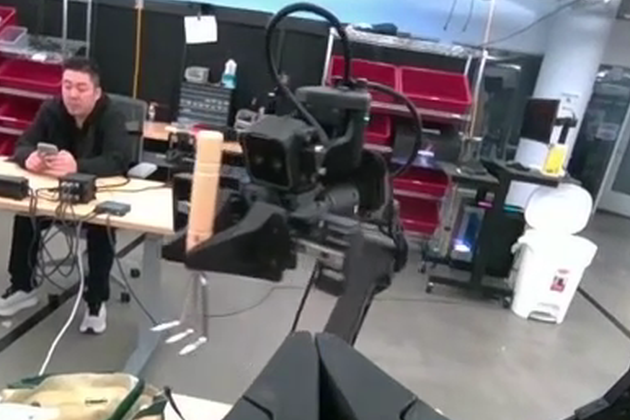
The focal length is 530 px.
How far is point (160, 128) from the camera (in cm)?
442.2
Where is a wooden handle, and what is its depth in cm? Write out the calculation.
Position in the image: (203, 214)
Endpoints: (199, 242), (211, 131)
Apparent span = √((211 - 199)² + (242 - 131)²) = 112 px
Actual span ≈ 7.6 cm
Distance = focal length · actual span / apparent span = 530 · 7.6 / 112 = 36.0 cm
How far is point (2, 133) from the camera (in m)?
4.62
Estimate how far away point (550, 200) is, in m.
3.52
